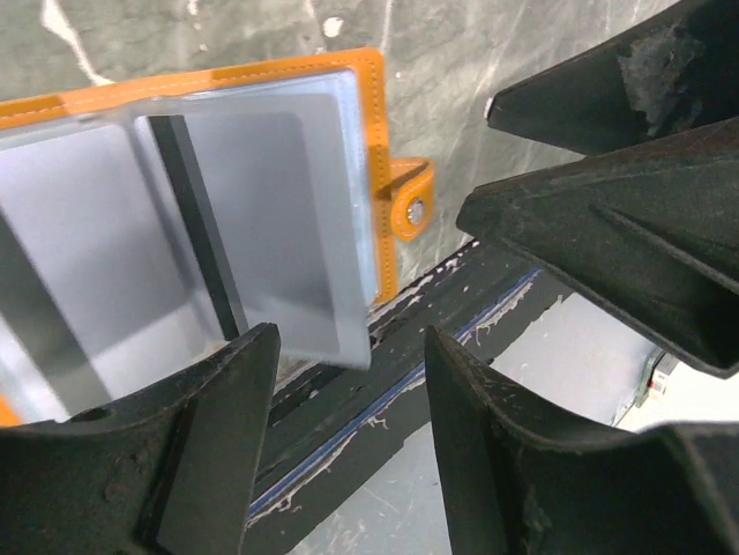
Compare pixel (453, 216) with pixel (365, 163): which one is closer to the camera?
Pixel (365, 163) is nearer.
From this vantage point, how far off is pixel (699, 97)?
It's 0.159 metres away.
depth of pixel (74, 325)
0.138 metres, roughly.
Depth estimate for pixel (251, 272), please.
That's 0.166 metres.
What distance is pixel (76, 154) from the camera at?
Around 0.122 metres.
Next, the distance between pixel (74, 325) and pixel (251, 272).
Estimated: 0.058 metres.
Camera distance of pixel (289, 311)?
0.176 metres, roughly.
